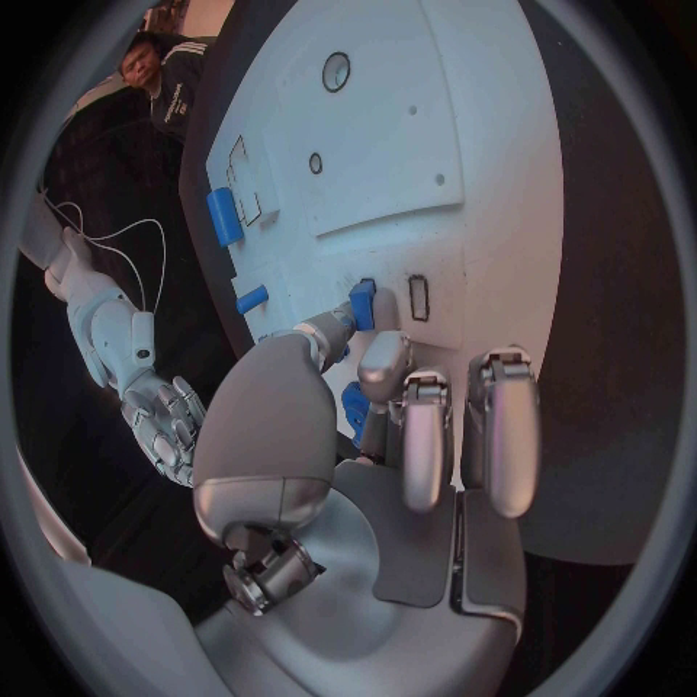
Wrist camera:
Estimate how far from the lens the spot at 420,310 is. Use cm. 11.8 centimetres.
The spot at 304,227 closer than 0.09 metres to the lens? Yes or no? No.
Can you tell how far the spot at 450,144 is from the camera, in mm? 67 millimetres.
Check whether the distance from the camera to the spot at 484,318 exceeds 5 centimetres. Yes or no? Yes.
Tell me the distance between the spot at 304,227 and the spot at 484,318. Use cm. 14.8 centimetres.
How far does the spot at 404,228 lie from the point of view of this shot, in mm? 108 millimetres.
